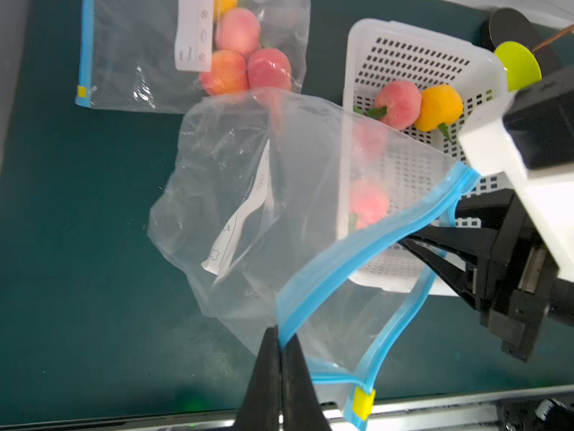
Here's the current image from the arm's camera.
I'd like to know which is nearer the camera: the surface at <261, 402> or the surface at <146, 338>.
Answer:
surface at <261, 402>
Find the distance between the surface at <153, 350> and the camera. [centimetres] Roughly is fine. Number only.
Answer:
34
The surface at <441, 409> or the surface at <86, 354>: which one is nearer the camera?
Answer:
surface at <86, 354>
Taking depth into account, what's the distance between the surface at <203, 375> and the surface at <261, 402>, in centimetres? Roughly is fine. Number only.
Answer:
35
